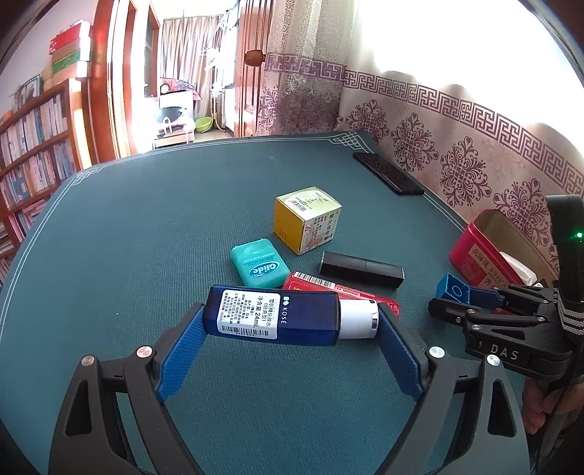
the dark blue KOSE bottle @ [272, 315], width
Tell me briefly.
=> The dark blue KOSE bottle @ [272, 315] measures 2.6 centimeters across.
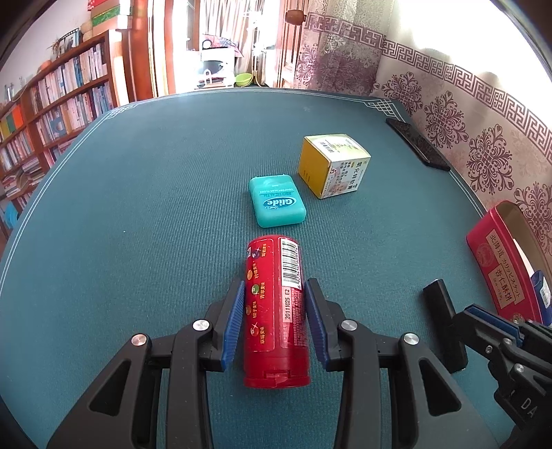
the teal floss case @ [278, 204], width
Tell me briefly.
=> The teal floss case @ [278, 204] measures 3.9 centimeters across.
